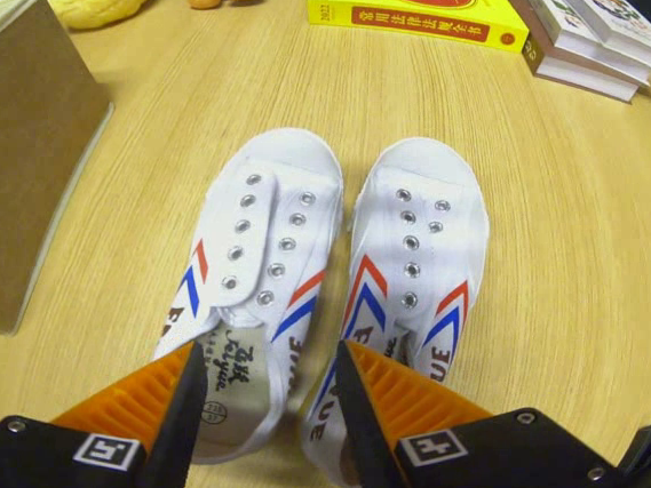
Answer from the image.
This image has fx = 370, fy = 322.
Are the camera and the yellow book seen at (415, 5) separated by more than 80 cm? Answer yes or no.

No

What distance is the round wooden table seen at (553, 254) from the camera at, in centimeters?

About 25.0 cm

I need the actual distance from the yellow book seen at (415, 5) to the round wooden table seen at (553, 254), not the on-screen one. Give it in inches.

About 12.7 in

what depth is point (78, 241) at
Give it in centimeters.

About 25.0 cm

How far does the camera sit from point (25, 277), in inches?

About 8.7 in

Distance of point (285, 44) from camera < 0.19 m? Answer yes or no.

No

